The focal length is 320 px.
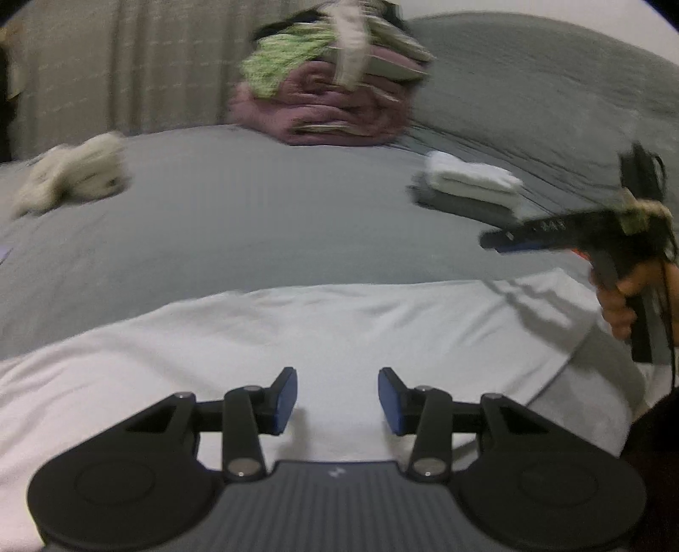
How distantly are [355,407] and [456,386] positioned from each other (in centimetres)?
7.4

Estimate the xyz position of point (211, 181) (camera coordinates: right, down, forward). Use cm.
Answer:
(-22.6, -21.4, 51.4)

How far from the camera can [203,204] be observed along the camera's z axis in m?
0.42

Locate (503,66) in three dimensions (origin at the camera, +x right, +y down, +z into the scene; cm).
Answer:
(53.2, -74.3, 70.5)

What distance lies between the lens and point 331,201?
0.48 m

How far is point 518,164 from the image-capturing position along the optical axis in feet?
2.41

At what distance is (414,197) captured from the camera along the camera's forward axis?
0.54 meters

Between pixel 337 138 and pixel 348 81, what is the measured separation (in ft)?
0.65

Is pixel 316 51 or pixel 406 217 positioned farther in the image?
pixel 316 51

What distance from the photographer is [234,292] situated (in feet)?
0.80

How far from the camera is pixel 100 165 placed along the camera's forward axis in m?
0.40

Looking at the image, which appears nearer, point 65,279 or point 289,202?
point 65,279

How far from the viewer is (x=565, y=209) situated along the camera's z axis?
614mm

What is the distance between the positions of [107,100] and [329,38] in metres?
1.72

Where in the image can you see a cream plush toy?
(72,174)

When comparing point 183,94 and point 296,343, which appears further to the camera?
point 183,94

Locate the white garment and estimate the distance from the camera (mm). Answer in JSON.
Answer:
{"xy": [340, 331], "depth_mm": 235}

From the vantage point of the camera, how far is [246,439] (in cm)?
7.2

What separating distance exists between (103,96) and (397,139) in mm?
1987
